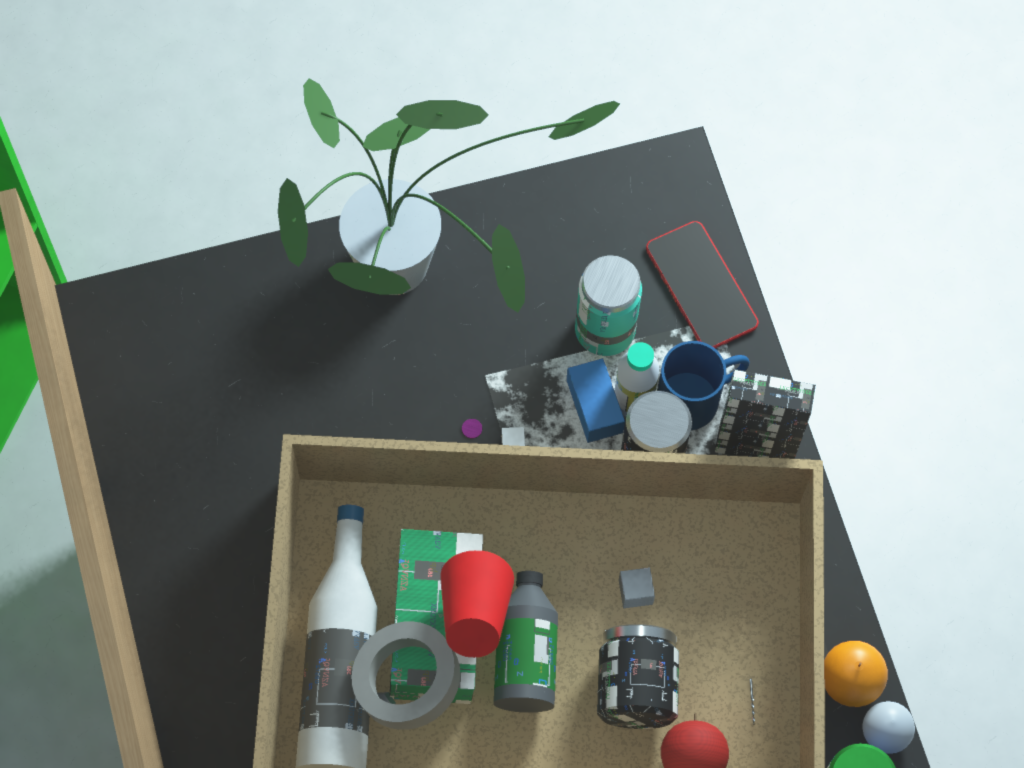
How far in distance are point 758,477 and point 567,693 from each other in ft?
1.059

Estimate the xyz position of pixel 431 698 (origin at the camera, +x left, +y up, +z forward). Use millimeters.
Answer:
(85, -334, 2399)

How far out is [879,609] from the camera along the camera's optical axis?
135.98 inches

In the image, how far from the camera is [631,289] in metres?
2.560

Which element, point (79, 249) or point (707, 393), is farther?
point (79, 249)

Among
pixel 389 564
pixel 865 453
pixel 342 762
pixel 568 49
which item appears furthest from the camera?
pixel 568 49

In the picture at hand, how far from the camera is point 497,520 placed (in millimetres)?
2599

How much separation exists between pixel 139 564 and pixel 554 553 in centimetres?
47.4

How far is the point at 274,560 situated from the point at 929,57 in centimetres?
183.0

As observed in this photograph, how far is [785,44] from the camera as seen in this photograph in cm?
382.7

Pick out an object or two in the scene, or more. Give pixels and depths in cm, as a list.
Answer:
- cube (636, 588): 253.4 cm
- mug (698, 378): 266.6 cm

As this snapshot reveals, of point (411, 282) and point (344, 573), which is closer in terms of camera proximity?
point (344, 573)

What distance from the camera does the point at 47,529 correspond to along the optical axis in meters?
3.486

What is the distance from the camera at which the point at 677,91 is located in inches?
149.22

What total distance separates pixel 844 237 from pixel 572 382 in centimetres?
119.1

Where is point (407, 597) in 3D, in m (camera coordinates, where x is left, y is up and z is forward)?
(0.115, -0.235, 2.490)

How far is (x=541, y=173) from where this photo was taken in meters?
2.772

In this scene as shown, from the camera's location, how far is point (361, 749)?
96.02 inches
